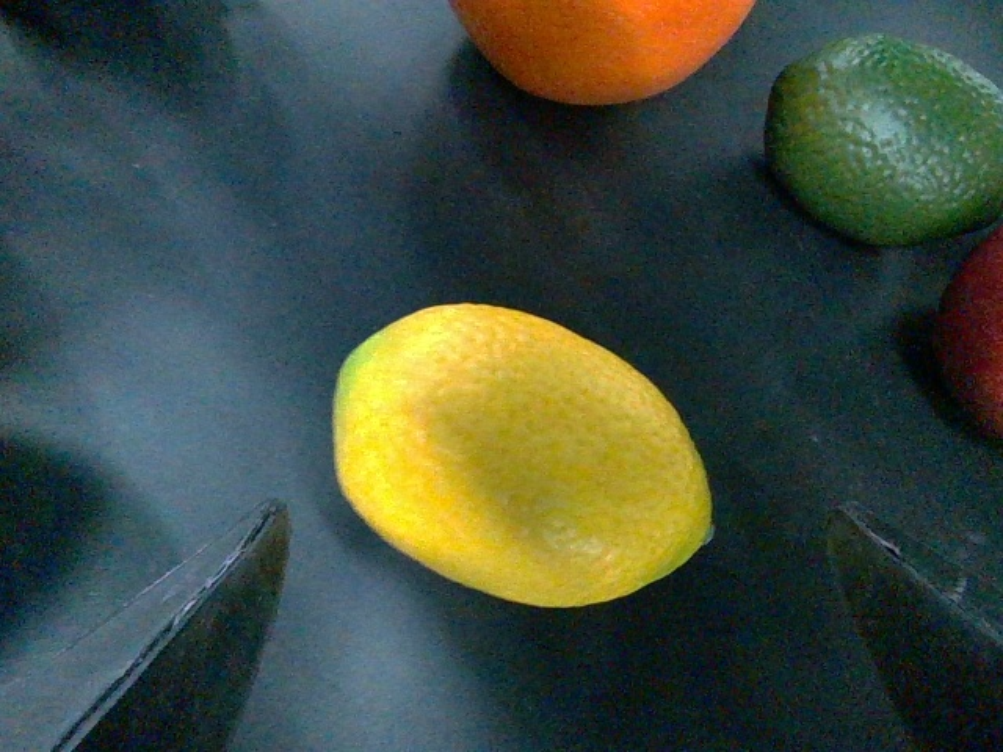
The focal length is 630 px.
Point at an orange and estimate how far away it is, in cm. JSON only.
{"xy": [604, 38], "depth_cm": 16.7}
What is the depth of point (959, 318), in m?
0.171
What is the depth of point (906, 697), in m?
0.084
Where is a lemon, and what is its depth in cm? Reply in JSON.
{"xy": [517, 455], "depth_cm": 11.3}
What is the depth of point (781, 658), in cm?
16.0
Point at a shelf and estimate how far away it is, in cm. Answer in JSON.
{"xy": [190, 235], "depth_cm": 17.5}
